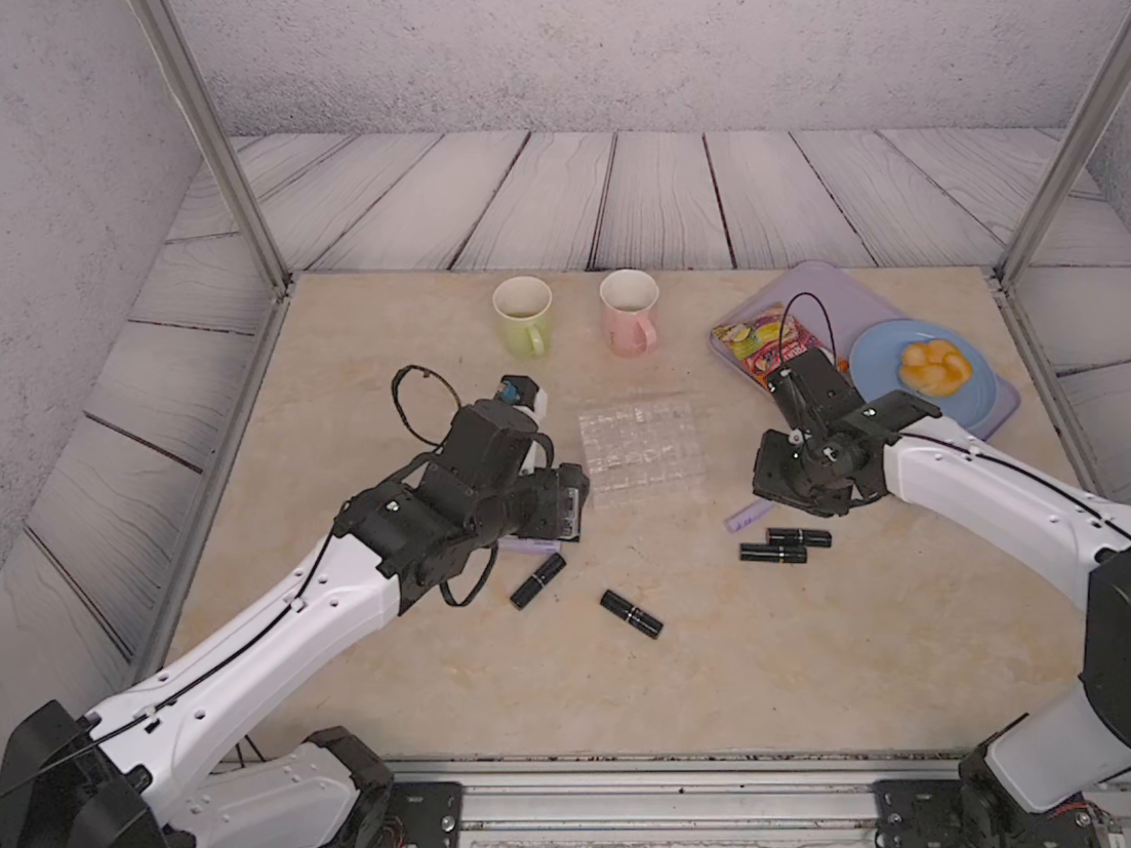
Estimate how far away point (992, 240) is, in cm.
123.3
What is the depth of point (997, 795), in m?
0.649
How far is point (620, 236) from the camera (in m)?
1.220
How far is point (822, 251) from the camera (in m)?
1.246
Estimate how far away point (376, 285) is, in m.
1.241
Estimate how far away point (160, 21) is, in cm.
92.7
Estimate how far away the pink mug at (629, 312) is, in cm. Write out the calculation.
Edge pixels: (629, 267), (629, 356)
True size ~ 12.4 cm
Size in pixels = 356 - 267 = 89 px
Focal length ~ 770 px
Distance from the camera = focal length * true size / size in pixels = 770 * 12.4 / 89 = 107.3 cm
